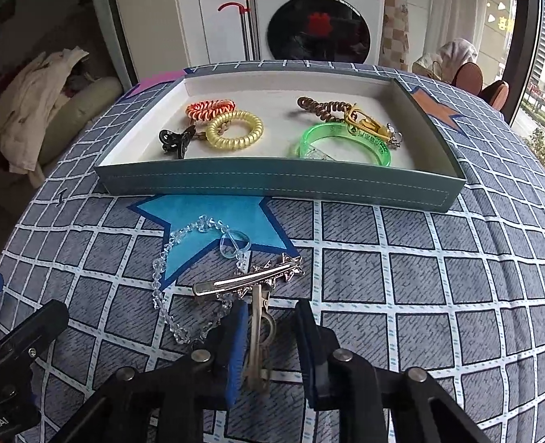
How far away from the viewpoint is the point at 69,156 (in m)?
0.27

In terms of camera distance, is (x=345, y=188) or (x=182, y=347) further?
(x=345, y=188)

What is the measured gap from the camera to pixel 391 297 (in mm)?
127

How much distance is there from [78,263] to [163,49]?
1.02m

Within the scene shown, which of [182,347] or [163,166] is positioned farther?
[163,166]

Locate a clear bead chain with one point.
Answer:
(158, 264)

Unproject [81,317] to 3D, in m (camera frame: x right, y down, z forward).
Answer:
(-0.130, 0.061, 0.124)

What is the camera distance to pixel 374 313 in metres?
0.12

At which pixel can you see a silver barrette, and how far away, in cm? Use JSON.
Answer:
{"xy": [248, 279], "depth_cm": 13.2}

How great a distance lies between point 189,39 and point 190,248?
106.9cm

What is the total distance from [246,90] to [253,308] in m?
0.29

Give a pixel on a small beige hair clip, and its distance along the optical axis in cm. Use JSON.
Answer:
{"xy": [260, 334], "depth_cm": 11.8}

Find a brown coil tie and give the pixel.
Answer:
(323, 107)

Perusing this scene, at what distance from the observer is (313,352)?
7.8cm

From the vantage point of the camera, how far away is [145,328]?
0.12 meters

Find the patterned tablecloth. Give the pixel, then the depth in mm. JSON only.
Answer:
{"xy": [439, 293], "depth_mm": 125}

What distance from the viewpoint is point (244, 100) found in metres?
0.28

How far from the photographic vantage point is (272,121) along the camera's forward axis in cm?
24.4

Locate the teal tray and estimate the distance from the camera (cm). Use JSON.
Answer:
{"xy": [276, 182], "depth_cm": 16.6}

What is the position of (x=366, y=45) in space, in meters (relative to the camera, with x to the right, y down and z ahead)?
(0.457, -0.882, 0.952)

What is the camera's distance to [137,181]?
17.7 cm

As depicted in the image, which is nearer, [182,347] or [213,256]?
[182,347]

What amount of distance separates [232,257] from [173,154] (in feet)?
0.43
